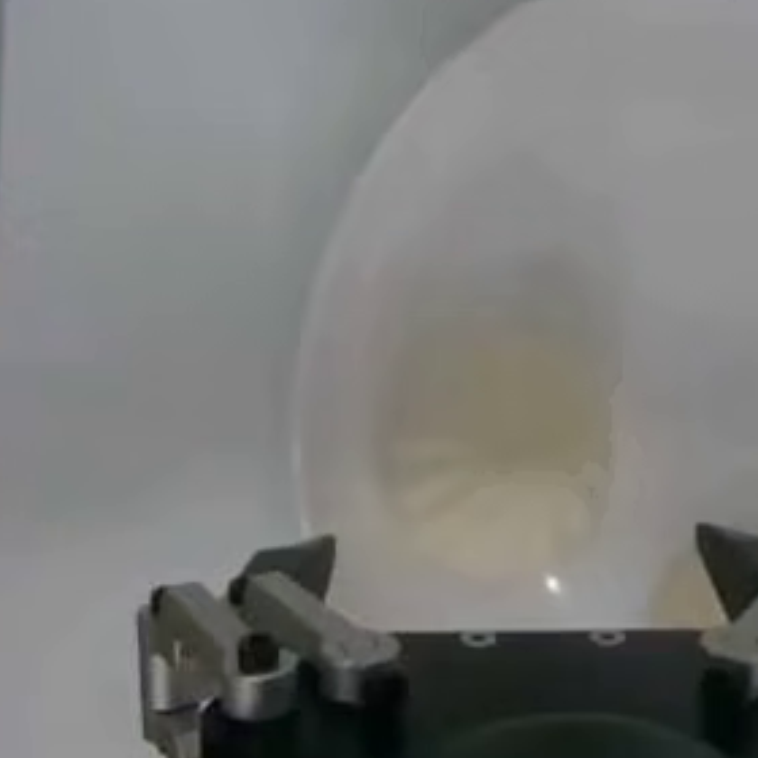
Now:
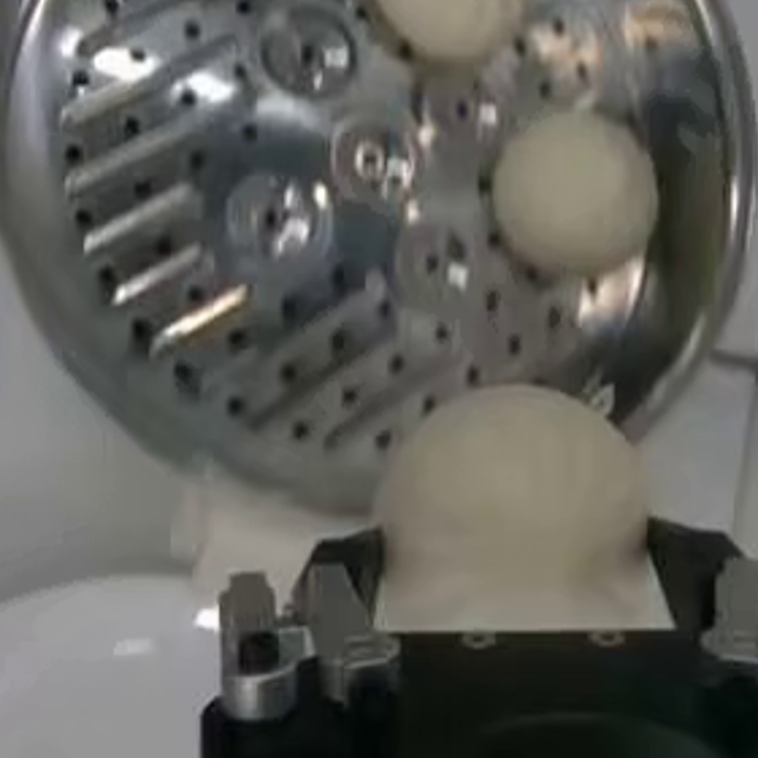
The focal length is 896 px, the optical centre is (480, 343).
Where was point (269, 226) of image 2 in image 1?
out of view
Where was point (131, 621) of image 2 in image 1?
[699, 44]
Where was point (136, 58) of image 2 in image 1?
out of view
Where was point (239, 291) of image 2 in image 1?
out of view
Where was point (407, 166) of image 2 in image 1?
out of view
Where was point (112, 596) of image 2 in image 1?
[673, 1]
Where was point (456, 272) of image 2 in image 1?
out of view
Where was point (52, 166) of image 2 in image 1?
out of view
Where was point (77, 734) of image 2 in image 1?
[652, 220]
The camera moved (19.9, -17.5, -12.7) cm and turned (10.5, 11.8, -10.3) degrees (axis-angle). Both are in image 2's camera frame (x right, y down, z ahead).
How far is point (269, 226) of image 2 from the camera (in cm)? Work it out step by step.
Same point in image 1: out of view, so can't triangulate
Depth by eye ≈ 36.7 cm
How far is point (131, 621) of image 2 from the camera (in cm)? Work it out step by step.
Same point in image 1: (699, 44)
Lens distortion: small
With the camera's turn undone = (699, 44) rotated by (-10.5, -11.8, 10.3) degrees = (538, 248)
Parallax in x = 538 - 131 = 407 px
Pixels from centre = 538 - 480 = 58 px
Depth = (focal length * move right - pixels from centre * move ahead) / parallax = (896 * 19.9 - 58 * (-12.7)) / 407 = (17830.4 - (-736.6)) / 407 = 18567 / 407 = 45.6 cm
